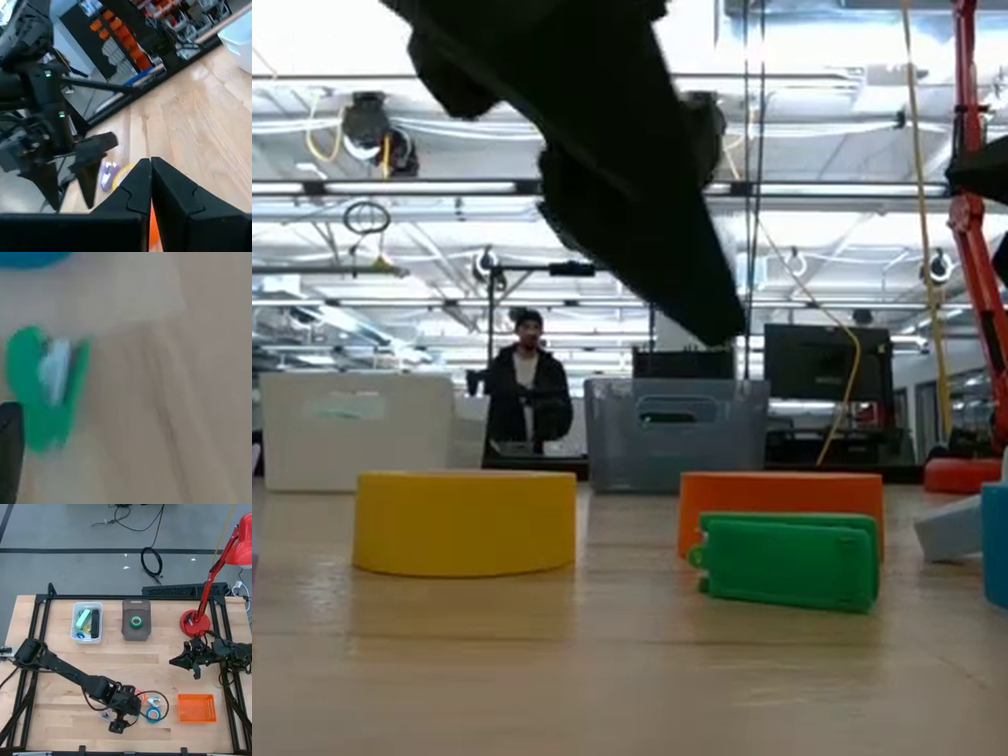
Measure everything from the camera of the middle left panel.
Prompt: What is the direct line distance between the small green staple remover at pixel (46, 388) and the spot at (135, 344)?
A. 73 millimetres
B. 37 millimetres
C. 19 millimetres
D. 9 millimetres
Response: B.

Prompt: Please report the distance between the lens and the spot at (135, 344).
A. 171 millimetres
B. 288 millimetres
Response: A.

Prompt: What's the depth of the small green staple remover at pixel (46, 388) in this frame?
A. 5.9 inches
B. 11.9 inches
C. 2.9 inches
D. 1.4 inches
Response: A.

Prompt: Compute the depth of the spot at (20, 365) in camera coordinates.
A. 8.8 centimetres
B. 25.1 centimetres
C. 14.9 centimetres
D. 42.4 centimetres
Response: C.

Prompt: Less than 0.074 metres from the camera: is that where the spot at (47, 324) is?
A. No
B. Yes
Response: A.

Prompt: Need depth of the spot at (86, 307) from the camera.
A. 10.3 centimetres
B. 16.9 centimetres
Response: B.

